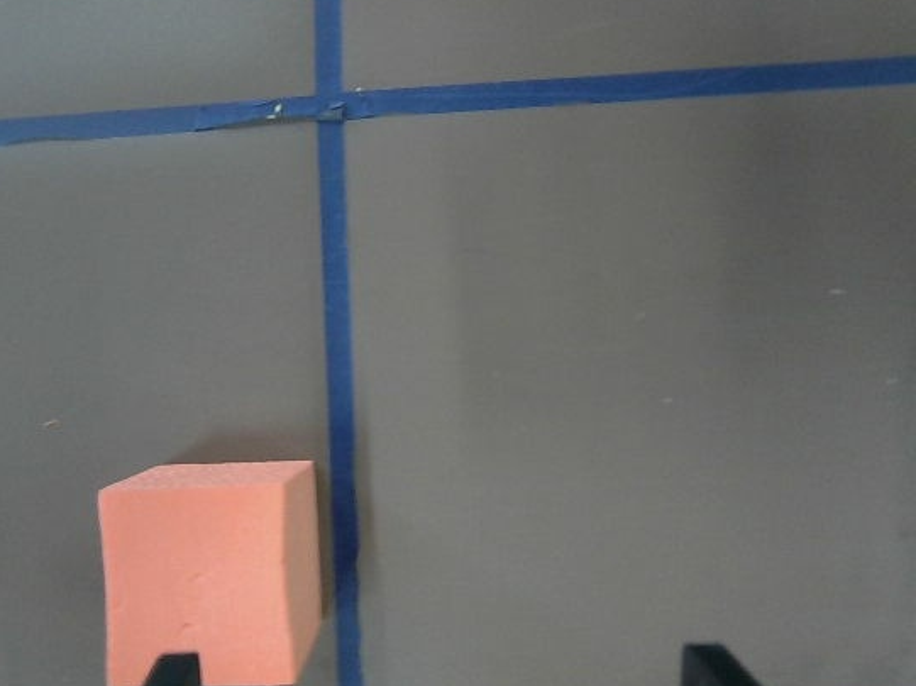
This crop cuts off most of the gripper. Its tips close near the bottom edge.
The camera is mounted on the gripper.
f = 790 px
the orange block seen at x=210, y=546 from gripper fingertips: 9.9 cm
